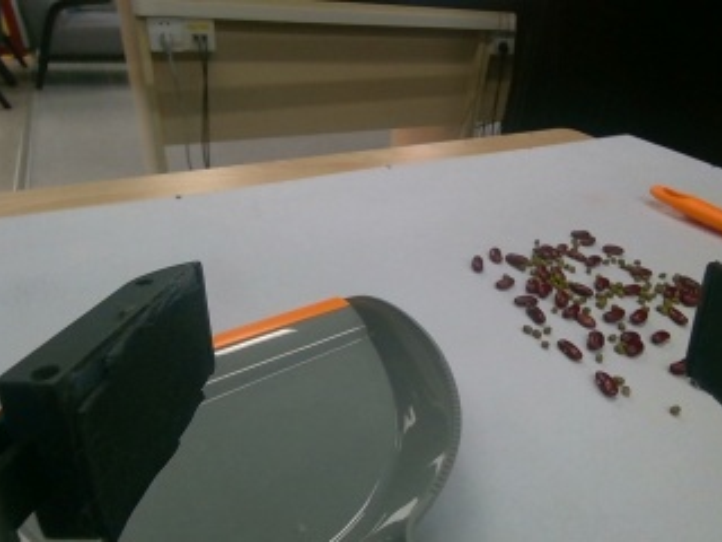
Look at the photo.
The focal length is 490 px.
Work out how far point <118, 285> is from the pan seen at <303, 418>. Tell me briefly. They're about 15.1 cm apart.
Work out how far point <373, 475> is from point <337, 98>. Tell me briefly. They're about 157.1 cm apart.
Work out how far point <122, 100> is from point <163, 385>. Tell me briefly. They're about 360.2 cm apart.
Work out how far point <673, 168> is from point <515, 77>. Tell me briefly. They're about 104.2 cm apart.
